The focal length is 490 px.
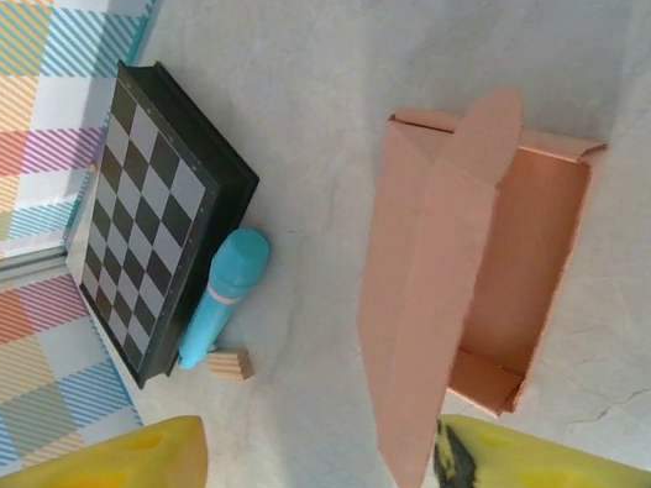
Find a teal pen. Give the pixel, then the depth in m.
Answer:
(225, 293), 0.434 m

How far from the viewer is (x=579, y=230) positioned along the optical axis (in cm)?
25.9

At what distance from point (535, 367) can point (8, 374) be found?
77.0 centimetres

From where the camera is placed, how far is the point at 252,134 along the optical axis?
0.417 m

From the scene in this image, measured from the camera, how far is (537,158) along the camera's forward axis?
0.267 metres

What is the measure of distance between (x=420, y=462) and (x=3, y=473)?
2.380 feet

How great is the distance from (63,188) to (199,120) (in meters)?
0.364

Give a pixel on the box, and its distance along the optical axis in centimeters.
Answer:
(465,281), 16.6 centimeters

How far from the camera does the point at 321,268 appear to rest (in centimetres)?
39.9

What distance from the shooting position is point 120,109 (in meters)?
0.475

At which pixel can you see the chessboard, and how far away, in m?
(162, 206), 0.465 m

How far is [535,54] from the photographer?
256mm

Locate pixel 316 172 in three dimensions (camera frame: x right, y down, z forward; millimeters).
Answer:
(-7, -55, 377)

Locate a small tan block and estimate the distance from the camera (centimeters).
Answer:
[230,363], 50.2 centimeters

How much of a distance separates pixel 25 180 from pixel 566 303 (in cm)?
65.7

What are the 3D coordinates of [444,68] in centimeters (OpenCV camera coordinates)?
(7.0, -10.4, 29.1)

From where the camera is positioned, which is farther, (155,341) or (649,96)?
(155,341)

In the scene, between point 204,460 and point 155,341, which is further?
point 155,341

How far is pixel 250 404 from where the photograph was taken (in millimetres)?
523

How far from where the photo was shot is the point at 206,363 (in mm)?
564

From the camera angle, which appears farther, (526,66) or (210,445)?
(210,445)
